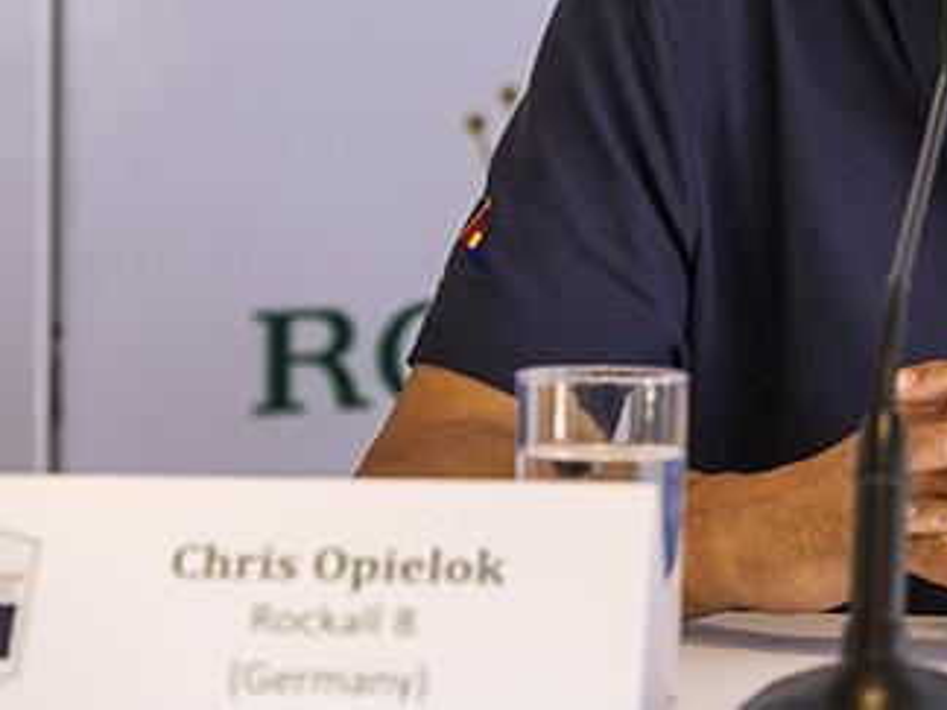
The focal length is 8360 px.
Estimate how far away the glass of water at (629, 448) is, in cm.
329.4
